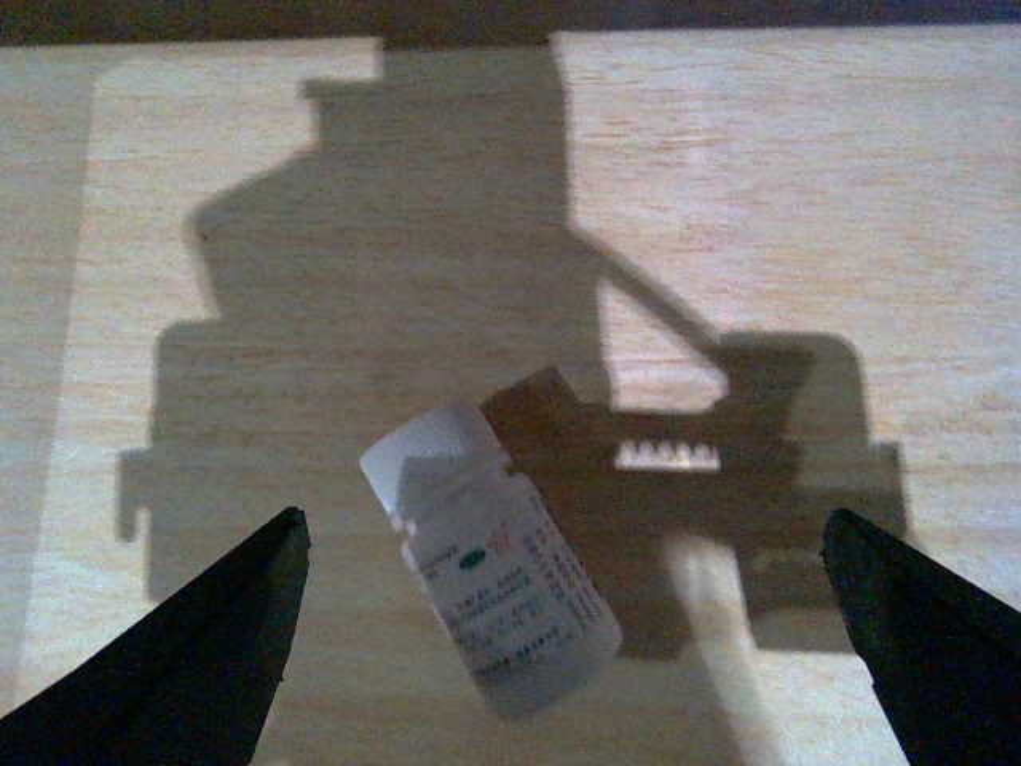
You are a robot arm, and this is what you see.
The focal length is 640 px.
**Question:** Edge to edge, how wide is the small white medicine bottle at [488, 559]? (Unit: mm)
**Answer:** Measured across, the small white medicine bottle at [488, 559] comes to 25 mm.

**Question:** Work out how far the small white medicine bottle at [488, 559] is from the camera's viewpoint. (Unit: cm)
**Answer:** From the viewpoint of this photo, the small white medicine bottle at [488, 559] is 11 cm away.

